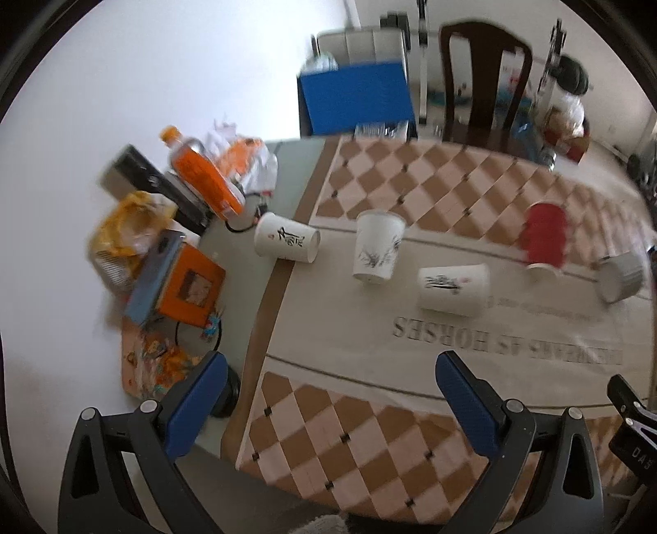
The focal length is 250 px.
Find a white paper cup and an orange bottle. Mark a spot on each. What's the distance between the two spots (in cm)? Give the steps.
White paper cup: at (380, 230), depth ≈ 33.8 cm
Orange bottle: at (222, 195), depth ≈ 43.1 cm
Gap in the image plane ≈ 28.8 cm
Depth gap = 43.1 - 33.8 = 9.3 cm
Straight-line distance = sqrt(gap in the image plane^2 + depth gap^2) = sqrt(28.8^2 + 9.3^2) = 30.3 cm
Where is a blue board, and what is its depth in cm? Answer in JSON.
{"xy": [352, 95], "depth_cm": 83.5}
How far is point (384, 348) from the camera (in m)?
0.34
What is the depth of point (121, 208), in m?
0.30
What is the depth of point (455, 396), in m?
0.09
